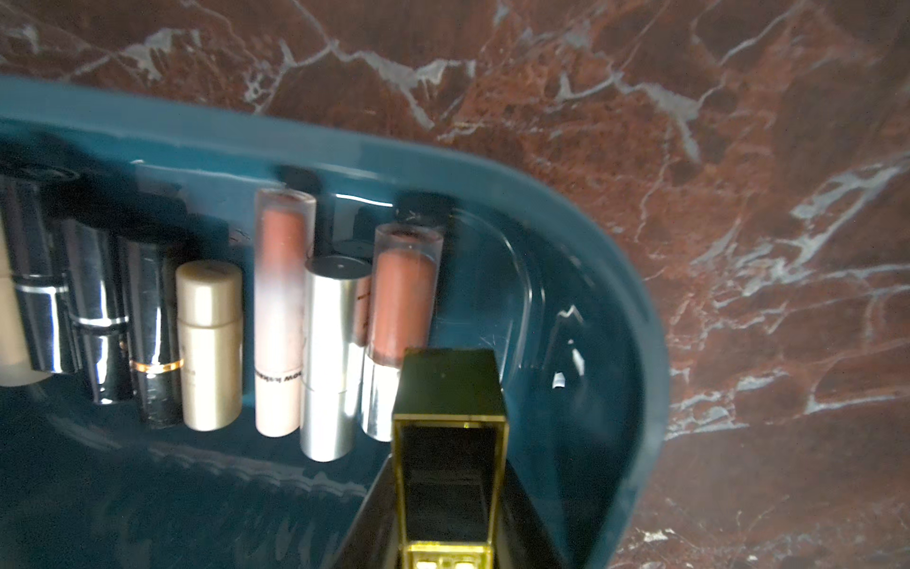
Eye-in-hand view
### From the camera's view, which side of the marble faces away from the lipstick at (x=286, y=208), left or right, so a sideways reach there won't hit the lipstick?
right

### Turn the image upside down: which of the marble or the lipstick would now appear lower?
the marble

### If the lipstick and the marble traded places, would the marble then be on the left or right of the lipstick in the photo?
left

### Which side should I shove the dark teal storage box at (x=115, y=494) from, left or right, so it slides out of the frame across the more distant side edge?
left

